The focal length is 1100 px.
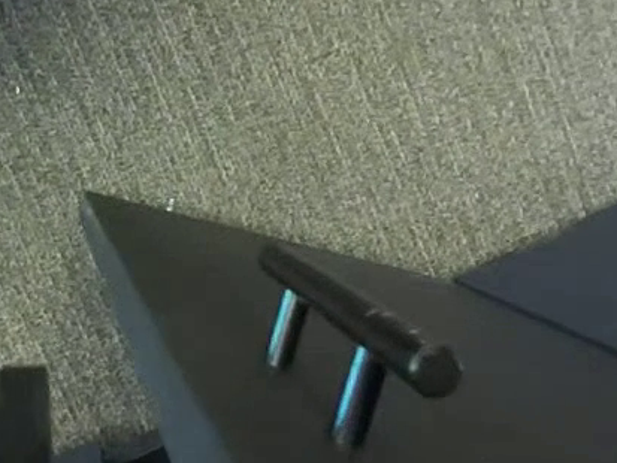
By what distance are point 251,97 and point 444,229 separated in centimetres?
21.0

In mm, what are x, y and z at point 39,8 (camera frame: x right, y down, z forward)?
(-226, -187, 908)

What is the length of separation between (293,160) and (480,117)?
16.9 centimetres

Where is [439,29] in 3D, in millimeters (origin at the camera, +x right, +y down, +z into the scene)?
(110, -174, 983)

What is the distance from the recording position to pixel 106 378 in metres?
0.963

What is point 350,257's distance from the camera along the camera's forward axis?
974mm

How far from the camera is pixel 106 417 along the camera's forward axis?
0.967 metres

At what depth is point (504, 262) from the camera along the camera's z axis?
95.3cm

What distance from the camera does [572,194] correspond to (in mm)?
1027

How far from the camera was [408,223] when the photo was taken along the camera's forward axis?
1000 millimetres

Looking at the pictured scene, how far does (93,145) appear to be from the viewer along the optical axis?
934 mm

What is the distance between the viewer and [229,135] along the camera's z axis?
957mm

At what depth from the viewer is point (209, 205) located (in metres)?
0.961

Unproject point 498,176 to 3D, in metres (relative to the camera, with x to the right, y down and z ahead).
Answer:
(0.165, -0.047, 1.011)

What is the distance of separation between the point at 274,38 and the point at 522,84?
22.4 centimetres
